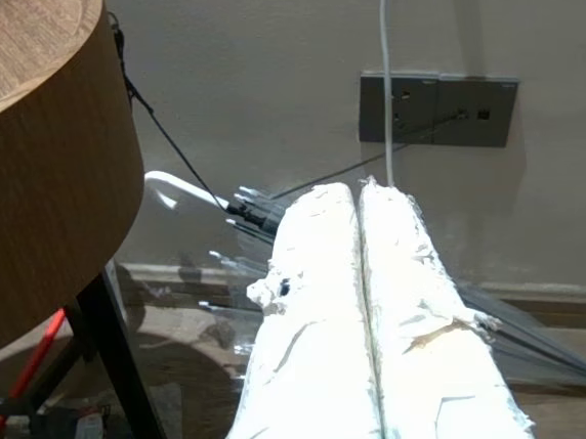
(1) Which is further off, the surface at column 502, row 12 or the surface at column 302, row 110?
A) the surface at column 302, row 110
B) the surface at column 502, row 12
Solution: A
(2) What is the distance between the camera and the surface at column 257, row 47?
A) 1.773m
B) 2.741m
C) 1.147m
D) 0.742m
Solution: D
(3) The surface at column 430, row 88 nearer to the lens than the surface at column 59, row 399?
A) Yes
B) No
Solution: A
(4) Which of the surface at column 411, row 0 and the surface at column 114, row 174 is at the greater distance from the camera?
A) the surface at column 114, row 174
B) the surface at column 411, row 0
Solution: B
(5) Length of the straight line joining the surface at column 114, row 174 and the surface at column 430, row 88?
A) 0.806m
B) 0.407m
C) 3.162m
D) 1.596m
Solution: B
(6) Calculate the distance from the surface at column 411, row 0 to the surface at column 257, row 47.
A) 0.802m
B) 0.175m
C) 0.082m
D) 0.374m
Solution: B
